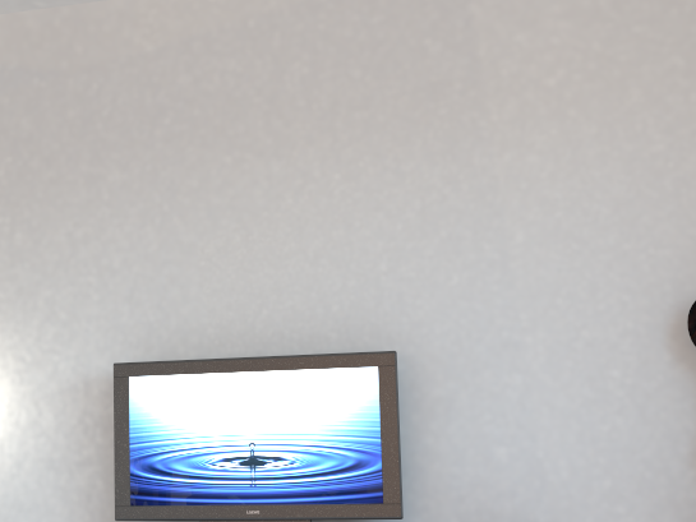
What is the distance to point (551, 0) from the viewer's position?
553 cm

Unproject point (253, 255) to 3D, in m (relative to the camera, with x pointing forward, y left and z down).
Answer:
(5.58, 0.47, -0.03)

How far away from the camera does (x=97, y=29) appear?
591cm

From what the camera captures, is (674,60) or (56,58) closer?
(674,60)

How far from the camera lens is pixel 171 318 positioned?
560cm

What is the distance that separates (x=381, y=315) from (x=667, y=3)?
1.94m

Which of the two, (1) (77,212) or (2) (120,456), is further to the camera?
(1) (77,212)

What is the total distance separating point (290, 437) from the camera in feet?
16.9

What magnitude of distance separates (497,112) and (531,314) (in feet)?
3.18

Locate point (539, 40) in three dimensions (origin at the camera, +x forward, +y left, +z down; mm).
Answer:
(5509, -892, -1035)

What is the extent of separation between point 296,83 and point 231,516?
2.14 m

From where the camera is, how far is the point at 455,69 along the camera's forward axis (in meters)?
5.55

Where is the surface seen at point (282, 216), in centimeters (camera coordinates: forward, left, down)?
(558, 32, -22)

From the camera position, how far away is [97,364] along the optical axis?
5.63 meters

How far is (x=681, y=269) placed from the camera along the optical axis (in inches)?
206

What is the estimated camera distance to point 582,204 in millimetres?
5357

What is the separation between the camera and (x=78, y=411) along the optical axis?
5603mm

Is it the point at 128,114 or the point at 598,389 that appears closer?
the point at 598,389

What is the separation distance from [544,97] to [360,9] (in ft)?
3.29

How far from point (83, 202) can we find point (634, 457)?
2.95 m

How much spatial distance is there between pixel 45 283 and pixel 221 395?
3.95 ft
